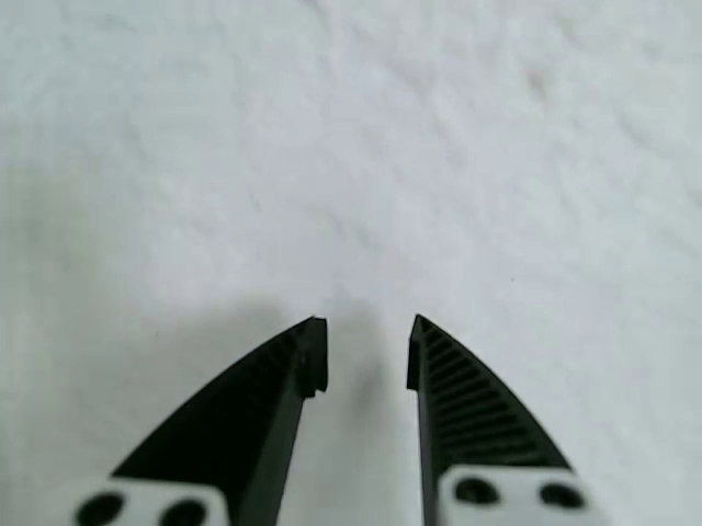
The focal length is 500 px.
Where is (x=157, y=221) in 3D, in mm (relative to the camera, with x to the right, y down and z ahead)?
(-61, -12, 168)

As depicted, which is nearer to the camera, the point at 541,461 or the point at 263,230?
the point at 541,461

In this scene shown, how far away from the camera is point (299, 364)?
117 mm

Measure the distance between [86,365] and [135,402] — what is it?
0.067ft

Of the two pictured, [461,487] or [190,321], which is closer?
[461,487]

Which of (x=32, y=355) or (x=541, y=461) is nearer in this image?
(x=541, y=461)

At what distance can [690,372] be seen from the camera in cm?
18.2

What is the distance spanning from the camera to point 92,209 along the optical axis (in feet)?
0.550

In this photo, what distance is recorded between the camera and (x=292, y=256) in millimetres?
169

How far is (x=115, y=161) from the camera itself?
16.9 centimetres

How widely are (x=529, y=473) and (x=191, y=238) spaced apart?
12.6 cm

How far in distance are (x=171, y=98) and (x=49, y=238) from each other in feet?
0.203

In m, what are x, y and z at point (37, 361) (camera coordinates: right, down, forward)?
(-0.099, 0.034, 0.164)

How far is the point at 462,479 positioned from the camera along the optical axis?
7.7 centimetres

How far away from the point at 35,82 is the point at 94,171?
0.122ft

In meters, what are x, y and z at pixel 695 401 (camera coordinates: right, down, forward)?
(0.129, 0.053, 0.181)

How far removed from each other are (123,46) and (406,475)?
0.570 feet

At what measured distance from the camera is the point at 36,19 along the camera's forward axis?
17.1 centimetres

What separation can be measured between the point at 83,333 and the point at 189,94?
0.286 feet

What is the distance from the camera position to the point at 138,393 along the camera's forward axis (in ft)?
0.533

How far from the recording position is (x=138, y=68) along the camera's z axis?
17.2cm
